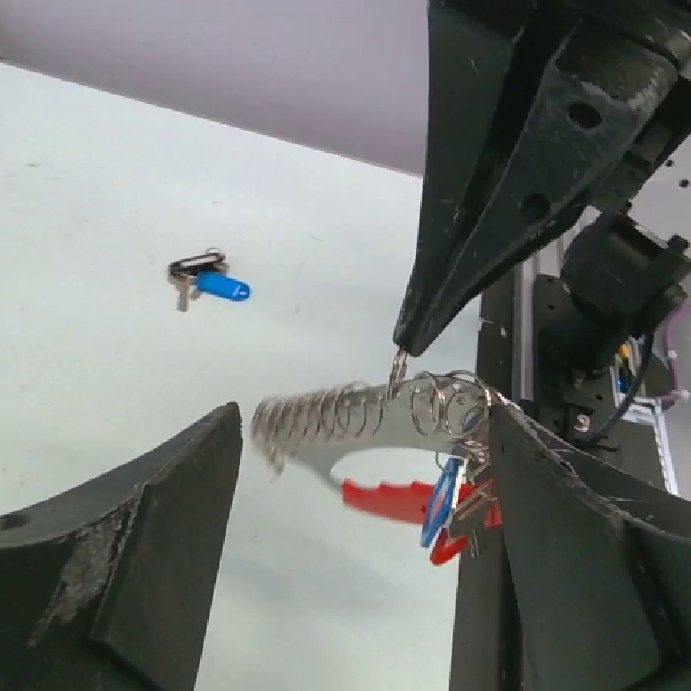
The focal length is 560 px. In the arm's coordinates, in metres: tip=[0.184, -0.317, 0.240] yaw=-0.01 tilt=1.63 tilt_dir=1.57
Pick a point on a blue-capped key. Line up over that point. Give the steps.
Blue-capped key: at (215, 284)
Spot straight below the gripper: (294, 654)
Gap right in the image: about -0.094 m
Gap up in the image: about 0.285 m
Image right, in the arm's axes = (cos(yaw), sin(yaw)) = (cos(-0.01), sin(-0.01)) = (1.000, -0.010)
Image up, in the arm's axes = (-sin(yaw), cos(yaw)) = (0.010, 1.000)
Move = gap right * image right + gap up * image up = -0.094 * (1.000, -0.010) + 0.285 * (0.010, 1.000) = (-0.091, 0.286) m
Target = tip + move = (0.184, -0.317) + (-0.091, 0.286) = (0.093, -0.031) m
Length of the move = sqrt((-0.091)^2 + 0.286^2) = 0.300 m
Lined up before the move (within 0.02 m)? 0.300 >= 0.02, so no
